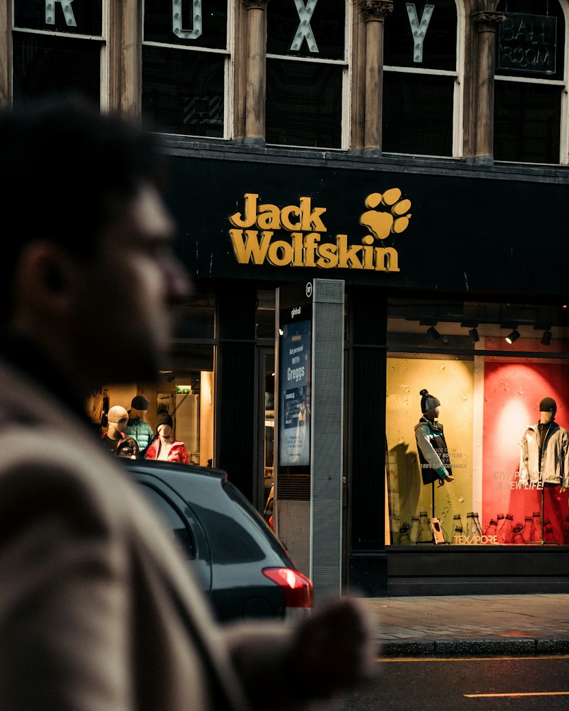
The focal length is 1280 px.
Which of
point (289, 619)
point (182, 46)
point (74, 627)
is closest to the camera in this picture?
point (74, 627)

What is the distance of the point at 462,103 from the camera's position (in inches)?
636

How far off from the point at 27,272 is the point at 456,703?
8112 mm

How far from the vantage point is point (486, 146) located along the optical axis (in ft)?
52.5

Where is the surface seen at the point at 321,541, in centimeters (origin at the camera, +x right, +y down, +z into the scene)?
(36, 180, 1238)

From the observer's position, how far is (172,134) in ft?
49.6

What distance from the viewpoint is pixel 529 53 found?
16547 millimetres

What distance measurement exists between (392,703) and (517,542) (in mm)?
7498

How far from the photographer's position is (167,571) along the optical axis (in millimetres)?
1311

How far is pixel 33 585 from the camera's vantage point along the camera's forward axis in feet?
3.64

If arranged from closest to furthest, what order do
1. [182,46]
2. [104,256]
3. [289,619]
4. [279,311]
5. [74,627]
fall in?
[74,627], [104,256], [289,619], [279,311], [182,46]

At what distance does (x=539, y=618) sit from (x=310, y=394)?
137 inches

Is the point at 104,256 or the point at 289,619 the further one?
the point at 289,619

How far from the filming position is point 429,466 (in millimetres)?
15871

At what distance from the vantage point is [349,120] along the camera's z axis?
15.8 m

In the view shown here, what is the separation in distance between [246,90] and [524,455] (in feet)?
18.6

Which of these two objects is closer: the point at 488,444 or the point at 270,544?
the point at 270,544

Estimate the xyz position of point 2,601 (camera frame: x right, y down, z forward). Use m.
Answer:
(-0.24, 0.21, 1.10)

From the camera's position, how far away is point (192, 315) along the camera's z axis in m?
15.2

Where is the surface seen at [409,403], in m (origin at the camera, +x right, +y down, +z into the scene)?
(1.55, 0.60, 15.82)

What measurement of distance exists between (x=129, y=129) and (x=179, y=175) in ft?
44.3

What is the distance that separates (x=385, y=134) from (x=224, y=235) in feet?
8.49
